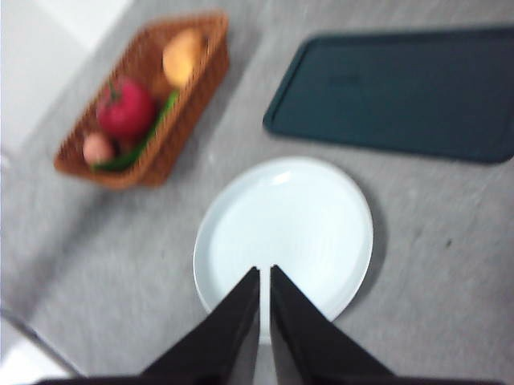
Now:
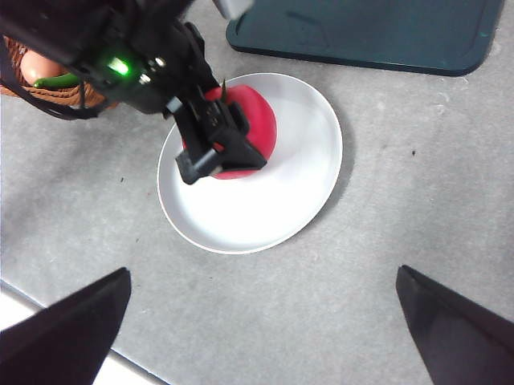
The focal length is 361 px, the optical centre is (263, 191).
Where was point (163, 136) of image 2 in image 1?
[202, 213]
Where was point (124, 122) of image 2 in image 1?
[169, 198]
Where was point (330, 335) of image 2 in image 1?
out of view
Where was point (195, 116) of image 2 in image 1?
moved
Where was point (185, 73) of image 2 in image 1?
moved
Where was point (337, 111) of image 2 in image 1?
[368, 197]
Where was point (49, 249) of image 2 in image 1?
[92, 319]
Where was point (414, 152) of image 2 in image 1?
[449, 243]
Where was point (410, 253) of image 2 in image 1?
[449, 354]
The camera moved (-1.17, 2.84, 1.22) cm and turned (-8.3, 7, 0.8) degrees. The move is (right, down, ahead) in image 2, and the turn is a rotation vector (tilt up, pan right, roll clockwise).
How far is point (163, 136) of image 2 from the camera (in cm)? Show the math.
Same point in image 1: (202, 213)
Lens distortion: small
Without the rotation = (202, 213) rotated by (8.3, -7, -0.8) degrees = (155, 162)
Parallax in y = 162 − 136 = 26 px
Pixels from centre = 162 − 191 = -29 px
Depth = (focal length × move down − pixels from centre × move ahead) / parallax = (361 × 2.84 − (-29) × 1.22) / 26 = (1025.24 − (-35.38)) / 26 = 1060.62 / 26 = 40.8 cm
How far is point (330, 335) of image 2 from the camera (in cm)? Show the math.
Same point in image 1: out of view, so can't triangulate
Estimated depth ≈ 28.0 cm
